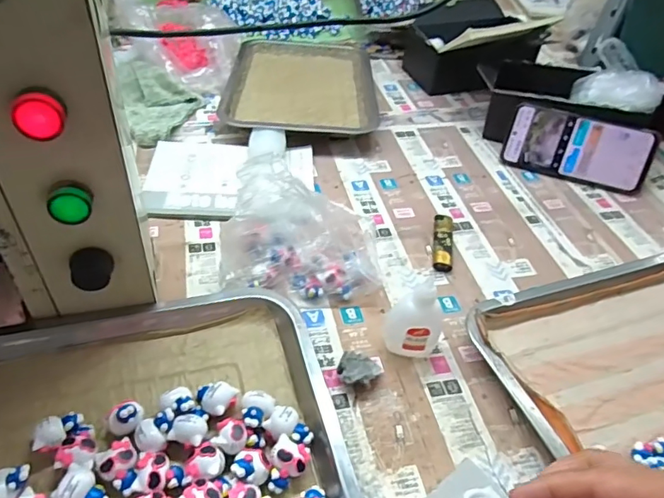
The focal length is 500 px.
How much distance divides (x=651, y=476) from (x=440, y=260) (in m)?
0.271

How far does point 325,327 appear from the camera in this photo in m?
0.451

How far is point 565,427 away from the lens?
0.385m

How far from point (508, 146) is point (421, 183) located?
0.414 ft

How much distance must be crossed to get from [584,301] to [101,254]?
0.441m

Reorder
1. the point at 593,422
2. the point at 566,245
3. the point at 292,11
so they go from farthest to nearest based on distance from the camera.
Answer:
the point at 292,11
the point at 566,245
the point at 593,422

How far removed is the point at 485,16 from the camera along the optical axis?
32.69 inches

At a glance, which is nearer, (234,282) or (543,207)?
(234,282)

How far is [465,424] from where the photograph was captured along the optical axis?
40.2cm

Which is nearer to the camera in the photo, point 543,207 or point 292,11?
point 543,207

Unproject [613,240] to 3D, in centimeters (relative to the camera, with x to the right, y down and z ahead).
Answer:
(30.3, -0.9, 57.0)

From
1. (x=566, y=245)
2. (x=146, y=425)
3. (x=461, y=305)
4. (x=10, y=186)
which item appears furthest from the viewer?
(x=566, y=245)

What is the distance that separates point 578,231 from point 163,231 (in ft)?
1.491

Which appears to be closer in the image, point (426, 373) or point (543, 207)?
point (426, 373)

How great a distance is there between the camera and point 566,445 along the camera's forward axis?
1.236 ft

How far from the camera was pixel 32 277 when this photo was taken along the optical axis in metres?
0.369

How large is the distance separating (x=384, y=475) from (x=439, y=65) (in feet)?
1.873

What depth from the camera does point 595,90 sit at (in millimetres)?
627

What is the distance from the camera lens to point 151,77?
2.199 feet

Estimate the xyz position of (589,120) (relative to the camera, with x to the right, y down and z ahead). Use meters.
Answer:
(0.305, -0.154, 0.624)

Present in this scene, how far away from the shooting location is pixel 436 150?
67.0 cm

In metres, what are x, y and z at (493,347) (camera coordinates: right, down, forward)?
(0.135, 0.083, 0.434)

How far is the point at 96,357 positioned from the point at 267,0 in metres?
0.738
